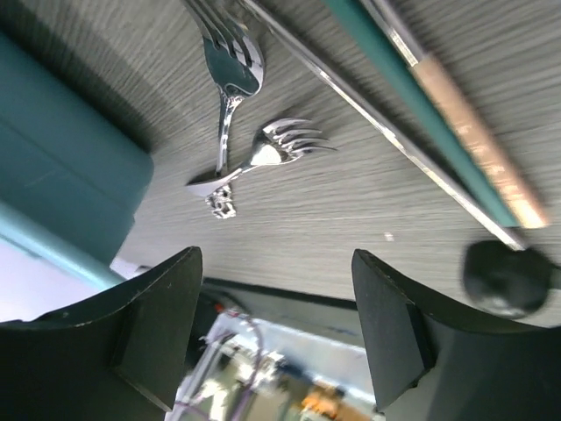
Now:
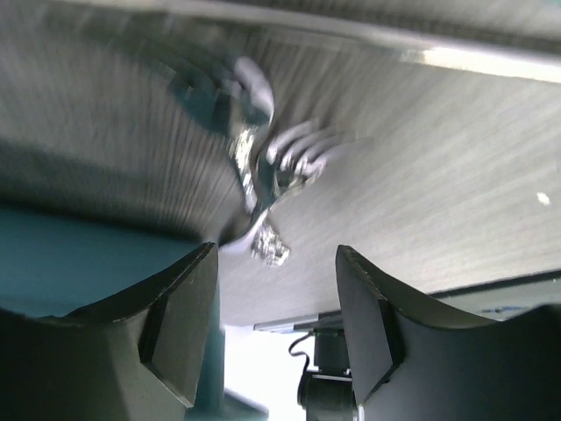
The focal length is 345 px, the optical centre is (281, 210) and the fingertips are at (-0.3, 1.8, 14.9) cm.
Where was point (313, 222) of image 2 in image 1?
[259, 191]
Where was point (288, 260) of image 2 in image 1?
[231, 218]
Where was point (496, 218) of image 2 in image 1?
[359, 240]
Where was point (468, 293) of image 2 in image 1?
[326, 304]
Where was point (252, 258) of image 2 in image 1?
[205, 203]
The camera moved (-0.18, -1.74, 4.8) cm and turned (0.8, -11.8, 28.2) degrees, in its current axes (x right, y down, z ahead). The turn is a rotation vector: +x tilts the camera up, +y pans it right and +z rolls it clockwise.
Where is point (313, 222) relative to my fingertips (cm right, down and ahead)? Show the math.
In image 1: (259, 191)
Lens distortion: small
Corrected for the turn = (259, 191) rotated by (-0.8, 11.8, -28.2) degrees = (322, 191)
Parallax in y = 191 - 222 = -31 px
Pixels from centre = 191 - 210 = -19 px
Depth = (focal length × move down - pixels from centre × move ahead) / parallax = (345 × (-1.74) - (-19) × 4.8) / (-31) = (-600.3 - (-91.2)) / (-31) = -509.1 / (-31) = 16.4 cm
Right of the camera = (x - centre x) × depth / focal length = (313 - 281) × 16.4 / 345 = 1.5 cm
Down from the camera = (y - centre y) × depth / focal length = (222 - 210) × 16.4 / 345 = 0.6 cm
Offset = (right, down, depth) - fingertips = (1.5, 0.6, 16.4) - (-0.3, 1.8, 14.9) = (1.8, -1.2, 1.5) cm
Between the fingers? no
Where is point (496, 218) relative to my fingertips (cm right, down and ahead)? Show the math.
In image 1: (359, 240)
Lens distortion: small
Corrected for the turn = (359, 240) rotated by (-0.8, 11.8, -28.2) degrees = (442, 186)
Parallax in x = 442 - 496 = -54 px
Pixels from centre = 442 - 281 = 161 px
Depth = (focal length × move right - pixels from centre × move ahead) / parallax = (345 × (-0.18) - 161 × 4.8) / (-54) = (-62.1 - 772.8) / (-54) = -834.9 / (-54) = 15.5 cm
Right of the camera = (x - centre x) × depth / focal length = (496 - 281) × 15.5 / 345 = 9.7 cm
Down from the camera = (y - centre y) × depth / focal length = (218 - 210) × 15.5 / 345 = 0.4 cm
Offset = (right, down, depth) - fingertips = (9.7, 0.4, 15.5) - (-0.3, 1.8, 14.9) = (10.0, -1.4, 0.6) cm
Between the fingers? no
